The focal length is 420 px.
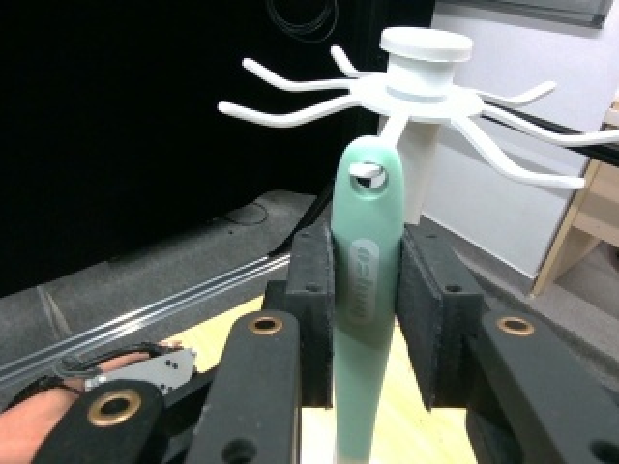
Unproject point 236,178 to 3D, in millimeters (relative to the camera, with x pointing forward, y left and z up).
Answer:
(1704, 288, 213)

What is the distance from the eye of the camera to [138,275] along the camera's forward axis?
1582 mm

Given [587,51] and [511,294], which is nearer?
[587,51]

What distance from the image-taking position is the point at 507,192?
4.859ft

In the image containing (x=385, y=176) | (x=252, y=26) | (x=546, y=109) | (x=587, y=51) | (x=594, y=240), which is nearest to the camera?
(x=385, y=176)

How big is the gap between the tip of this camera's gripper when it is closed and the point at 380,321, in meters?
0.022

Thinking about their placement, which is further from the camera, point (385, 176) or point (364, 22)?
point (364, 22)

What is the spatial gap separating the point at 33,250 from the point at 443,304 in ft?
5.028

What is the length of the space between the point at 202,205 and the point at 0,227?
2.085 feet

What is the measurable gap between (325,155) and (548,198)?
2.946 feet

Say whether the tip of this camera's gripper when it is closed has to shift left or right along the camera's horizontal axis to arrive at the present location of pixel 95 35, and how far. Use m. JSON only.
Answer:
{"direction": "left", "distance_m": 0.578}

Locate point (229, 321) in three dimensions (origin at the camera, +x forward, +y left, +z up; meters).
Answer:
(0.605, 0.113, -0.128)

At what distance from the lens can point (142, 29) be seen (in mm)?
1196

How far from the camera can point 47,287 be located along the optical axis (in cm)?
150.8

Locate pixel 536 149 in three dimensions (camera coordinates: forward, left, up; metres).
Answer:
(1.346, -0.749, 0.271)

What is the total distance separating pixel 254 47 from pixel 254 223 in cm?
74.5

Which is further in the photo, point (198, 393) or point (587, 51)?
point (587, 51)

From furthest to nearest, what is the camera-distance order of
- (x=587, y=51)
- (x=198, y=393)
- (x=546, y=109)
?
(x=546, y=109), (x=587, y=51), (x=198, y=393)

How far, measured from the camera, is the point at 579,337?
1372 millimetres

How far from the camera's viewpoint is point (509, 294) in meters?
1.538

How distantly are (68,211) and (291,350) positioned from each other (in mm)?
1479

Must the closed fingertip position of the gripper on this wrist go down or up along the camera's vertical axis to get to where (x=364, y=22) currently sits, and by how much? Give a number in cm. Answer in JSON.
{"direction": "up", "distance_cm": 61.9}

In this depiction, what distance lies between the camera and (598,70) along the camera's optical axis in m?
1.128

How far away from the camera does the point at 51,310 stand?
1.431 metres

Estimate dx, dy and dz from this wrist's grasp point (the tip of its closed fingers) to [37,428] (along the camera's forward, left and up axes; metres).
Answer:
(0.229, 0.229, -0.149)

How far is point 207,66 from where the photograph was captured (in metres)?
1.382

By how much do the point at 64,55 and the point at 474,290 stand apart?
1319 millimetres
